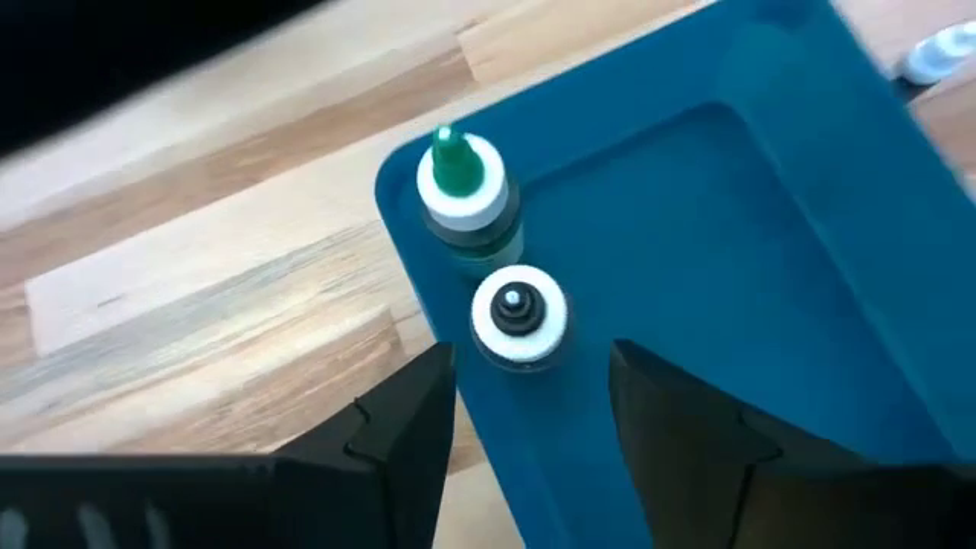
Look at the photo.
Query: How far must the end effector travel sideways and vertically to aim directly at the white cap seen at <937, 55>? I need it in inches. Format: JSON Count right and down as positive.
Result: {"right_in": 7.0, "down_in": -2.9}
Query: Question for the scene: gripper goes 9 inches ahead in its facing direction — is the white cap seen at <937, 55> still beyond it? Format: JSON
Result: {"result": false}
